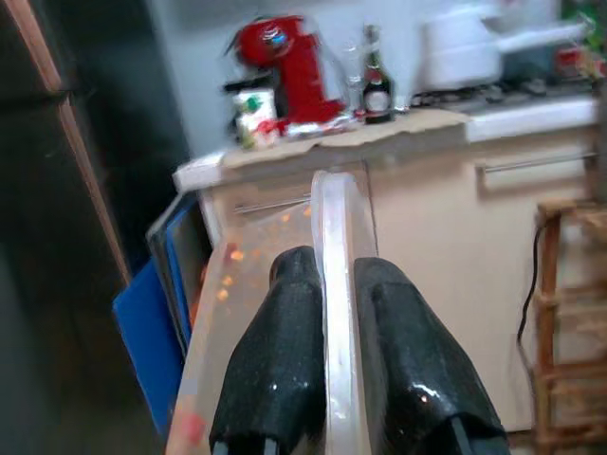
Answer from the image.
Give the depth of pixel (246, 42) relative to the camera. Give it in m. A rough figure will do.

0.91 m

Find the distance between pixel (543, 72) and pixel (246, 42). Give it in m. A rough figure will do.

0.74 m

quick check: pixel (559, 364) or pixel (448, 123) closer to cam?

Pixel (448, 123)

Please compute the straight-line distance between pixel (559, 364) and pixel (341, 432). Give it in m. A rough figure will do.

0.91 m

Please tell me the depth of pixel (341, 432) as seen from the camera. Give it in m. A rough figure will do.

0.06 m

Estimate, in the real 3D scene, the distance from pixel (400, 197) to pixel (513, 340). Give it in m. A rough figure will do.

0.40 m

